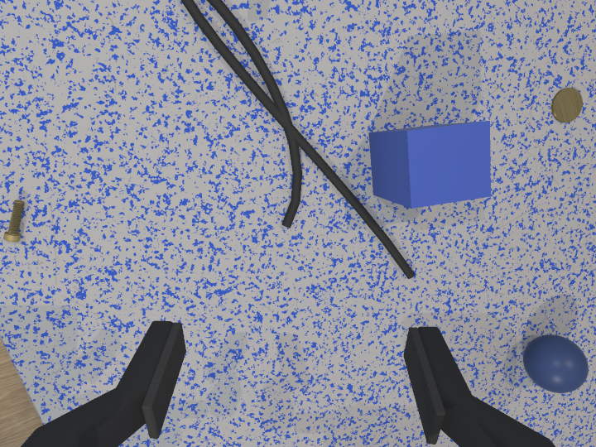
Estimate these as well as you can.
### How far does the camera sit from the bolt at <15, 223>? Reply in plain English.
The z-distance from the camera to the bolt at <15, 223> is 22.8 centimetres.

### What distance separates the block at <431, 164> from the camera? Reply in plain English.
Seen from the camera, the block at <431, 164> lies at a depth of 21.4 centimetres.

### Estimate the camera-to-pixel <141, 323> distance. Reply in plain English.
Pixel <141, 323> has a depth from the camera of 25.8 centimetres.

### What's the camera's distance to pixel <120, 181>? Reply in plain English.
The distance from the camera to pixel <120, 181> is 24.0 centimetres.

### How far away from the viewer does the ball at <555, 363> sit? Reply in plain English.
The distance from the camera to the ball at <555, 363> is 28.2 centimetres.

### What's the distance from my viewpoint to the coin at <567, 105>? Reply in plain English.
The distance from the camera to the coin at <567, 105> is 28.1 centimetres.

